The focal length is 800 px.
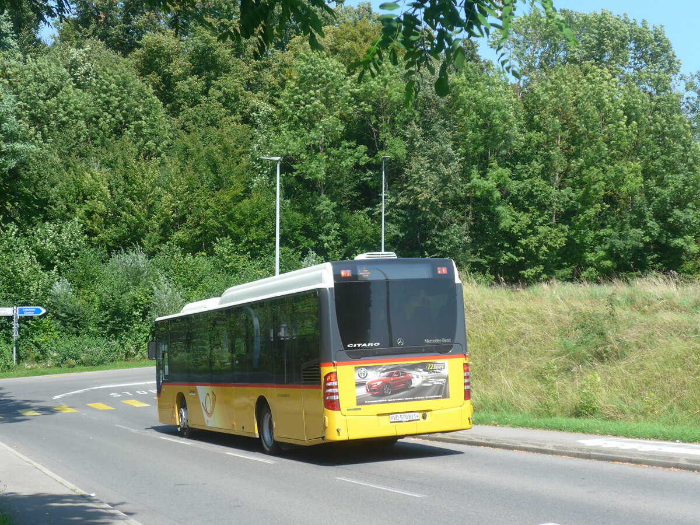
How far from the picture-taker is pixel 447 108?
56.2 meters

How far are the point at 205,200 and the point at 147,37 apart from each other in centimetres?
1633

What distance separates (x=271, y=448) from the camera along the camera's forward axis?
14523 mm

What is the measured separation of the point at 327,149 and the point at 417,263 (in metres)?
44.4

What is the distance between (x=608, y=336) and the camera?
20922 mm

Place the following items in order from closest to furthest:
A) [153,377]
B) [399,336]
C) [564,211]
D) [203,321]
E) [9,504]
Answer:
1. [9,504]
2. [399,336]
3. [203,321]
4. [153,377]
5. [564,211]

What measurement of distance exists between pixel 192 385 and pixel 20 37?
330 inches

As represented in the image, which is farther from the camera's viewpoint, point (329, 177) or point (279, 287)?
point (329, 177)

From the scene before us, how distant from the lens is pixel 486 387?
20.8m

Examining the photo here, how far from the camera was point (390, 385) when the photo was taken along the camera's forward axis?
41.7 feet

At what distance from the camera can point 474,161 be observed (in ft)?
188

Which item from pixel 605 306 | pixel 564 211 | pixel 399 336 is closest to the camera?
pixel 399 336

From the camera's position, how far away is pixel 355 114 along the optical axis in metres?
57.9

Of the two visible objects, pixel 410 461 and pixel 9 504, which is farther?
pixel 410 461

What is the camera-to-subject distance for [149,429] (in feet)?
71.8

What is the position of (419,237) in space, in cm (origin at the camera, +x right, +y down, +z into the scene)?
(472, -173, 5488)

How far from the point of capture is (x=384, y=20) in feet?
18.3

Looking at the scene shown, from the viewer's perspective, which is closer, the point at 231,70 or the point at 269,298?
the point at 269,298

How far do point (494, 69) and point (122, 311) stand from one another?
3050cm

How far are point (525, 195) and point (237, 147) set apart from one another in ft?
73.5

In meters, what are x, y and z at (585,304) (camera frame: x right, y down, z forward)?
(6.92, 1.23, 23.62)

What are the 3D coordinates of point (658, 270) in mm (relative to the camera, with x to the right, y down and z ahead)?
(20612, 564, 53656)

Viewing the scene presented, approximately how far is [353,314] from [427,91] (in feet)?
138
